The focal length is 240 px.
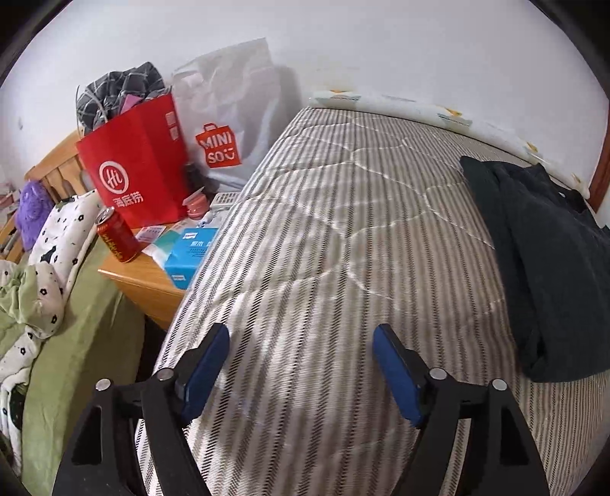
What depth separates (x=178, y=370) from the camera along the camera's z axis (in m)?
0.072

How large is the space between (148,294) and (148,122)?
0.326 m

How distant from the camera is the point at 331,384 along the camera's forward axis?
10.1 centimetres

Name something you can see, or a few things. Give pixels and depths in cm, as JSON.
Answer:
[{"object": "red paper bag", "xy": [137, 176], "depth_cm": 34.2}, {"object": "wooden bedside table", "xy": [149, 282], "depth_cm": 35.1}, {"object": "white Miniso bag", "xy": [229, 126], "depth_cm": 35.9}, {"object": "red can", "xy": [116, 237], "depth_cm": 33.6}, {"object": "blue tissue box", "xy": [191, 256], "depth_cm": 30.1}, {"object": "striped mattress", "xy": [324, 237], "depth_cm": 16.4}]

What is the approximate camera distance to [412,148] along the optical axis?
269mm

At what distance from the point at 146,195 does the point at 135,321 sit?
352 mm

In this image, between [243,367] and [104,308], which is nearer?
[243,367]

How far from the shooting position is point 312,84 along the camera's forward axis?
14.79 inches

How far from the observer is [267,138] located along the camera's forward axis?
39.6 cm

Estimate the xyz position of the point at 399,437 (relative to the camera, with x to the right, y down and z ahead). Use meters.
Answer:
(0.046, 0.082, 0.080)

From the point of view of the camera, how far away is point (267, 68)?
31.4 cm

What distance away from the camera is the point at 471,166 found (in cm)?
20.3

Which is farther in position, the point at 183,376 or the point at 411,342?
the point at 411,342

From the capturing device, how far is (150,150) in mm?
318

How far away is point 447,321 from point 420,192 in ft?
0.450

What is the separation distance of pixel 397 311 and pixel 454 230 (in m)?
0.102

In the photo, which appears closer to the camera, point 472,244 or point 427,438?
point 427,438

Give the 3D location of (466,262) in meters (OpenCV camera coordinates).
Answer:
(0.123, 0.000, 0.144)
